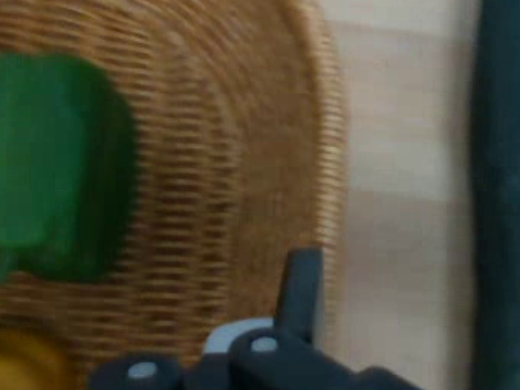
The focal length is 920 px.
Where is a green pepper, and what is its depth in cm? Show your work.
Location: (23, 167)
Edges: (18, 269), (24, 53)
Span in the image = √((24 - 18)² + (269 - 53)²) = 216 px
Actual span ≈ 7.7 cm
Distance = focal length · actual span / span in the image = 920 · 7.7 / 216 = 32.8 cm
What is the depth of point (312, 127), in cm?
32.4
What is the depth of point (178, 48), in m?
0.39
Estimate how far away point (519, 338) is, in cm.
34.7
